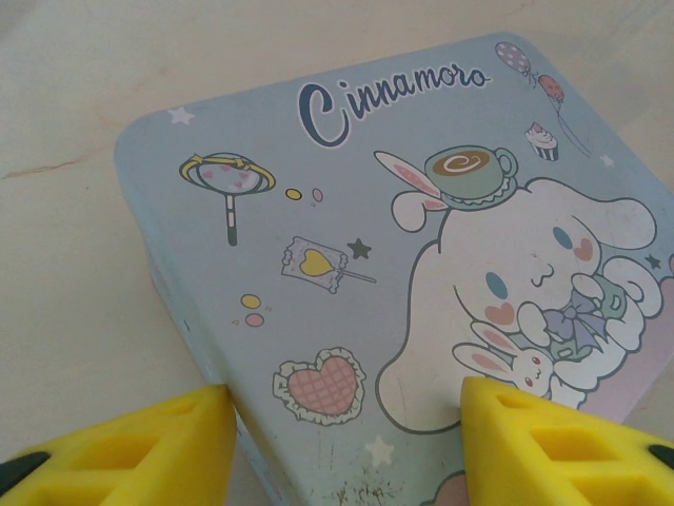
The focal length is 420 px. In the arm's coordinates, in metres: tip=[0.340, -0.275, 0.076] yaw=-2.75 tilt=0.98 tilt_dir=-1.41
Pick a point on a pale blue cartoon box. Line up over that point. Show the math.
Pale blue cartoon box: pixel (375, 232)
Spot straight below the gripper: (344, 406)
Offset right in the picture ≈ 0.007 m
Offset up in the picture ≈ 0.043 m
Picture right, in the arm's axes = (cos(yaw), sin(yaw)) = (cos(-2.75), sin(-2.75)) = (-0.924, -0.382)
Picture up, in the arm's axes = (-sin(yaw), cos(yaw)) = (0.382, -0.924)
Move = offset right × picture right + offset up × picture up = 0.007 × (-0.924, -0.382) + 0.043 × (0.382, -0.924) = (0.010, -0.042) m
Goal = tip + move = (0.340, -0.275) + (0.010, -0.042) = (0.350, -0.317) m
Distance to move = √(0.010² + (-0.042)²) = 0.043 m
Lined up before the move (within 0.02 m)? 0.043 ≥ 0.02, so no
